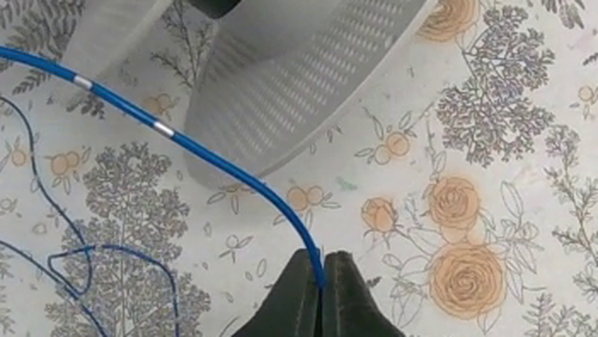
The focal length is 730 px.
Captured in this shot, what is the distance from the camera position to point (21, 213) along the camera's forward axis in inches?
16.19

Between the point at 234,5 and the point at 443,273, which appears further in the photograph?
the point at 443,273

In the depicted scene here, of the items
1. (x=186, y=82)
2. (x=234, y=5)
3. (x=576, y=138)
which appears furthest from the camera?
(x=186, y=82)

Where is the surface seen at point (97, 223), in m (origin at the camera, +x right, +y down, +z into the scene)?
(-0.109, 0.030, 0.406)

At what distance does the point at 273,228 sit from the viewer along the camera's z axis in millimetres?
395

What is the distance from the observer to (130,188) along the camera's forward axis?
405 mm

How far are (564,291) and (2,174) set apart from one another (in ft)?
1.02

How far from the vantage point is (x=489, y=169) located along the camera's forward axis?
383 millimetres

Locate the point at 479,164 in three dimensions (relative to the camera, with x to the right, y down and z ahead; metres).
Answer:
(0.096, -0.002, 0.384)

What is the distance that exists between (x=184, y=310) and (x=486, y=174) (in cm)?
17.7

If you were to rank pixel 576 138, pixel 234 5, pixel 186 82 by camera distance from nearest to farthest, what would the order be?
pixel 234 5 < pixel 576 138 < pixel 186 82

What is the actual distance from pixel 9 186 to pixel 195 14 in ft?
0.46

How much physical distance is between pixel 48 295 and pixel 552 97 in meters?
0.29

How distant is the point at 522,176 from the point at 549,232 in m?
0.03

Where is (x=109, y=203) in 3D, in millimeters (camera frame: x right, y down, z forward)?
(-103, 19, 406)

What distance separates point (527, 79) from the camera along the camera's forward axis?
383mm

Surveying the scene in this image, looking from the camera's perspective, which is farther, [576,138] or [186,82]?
[186,82]

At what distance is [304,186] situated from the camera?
39.4 cm

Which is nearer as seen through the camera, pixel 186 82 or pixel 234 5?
pixel 234 5

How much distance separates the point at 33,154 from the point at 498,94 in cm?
25.6

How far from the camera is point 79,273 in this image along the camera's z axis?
0.41 meters

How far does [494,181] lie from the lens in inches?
15.06

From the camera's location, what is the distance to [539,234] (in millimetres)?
379
